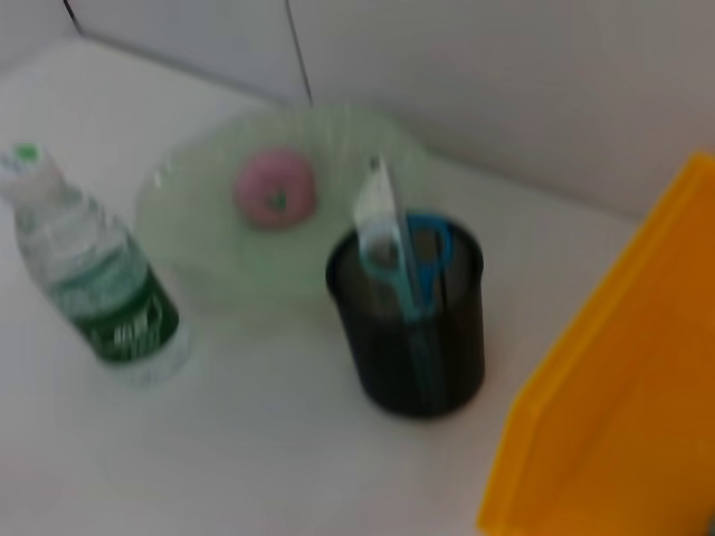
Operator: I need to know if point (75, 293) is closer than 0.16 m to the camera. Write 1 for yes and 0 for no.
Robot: 0
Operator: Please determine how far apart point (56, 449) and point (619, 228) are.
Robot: 0.405 m.
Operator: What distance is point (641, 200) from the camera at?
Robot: 0.475 m.
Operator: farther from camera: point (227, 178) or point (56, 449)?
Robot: Point (227, 178).
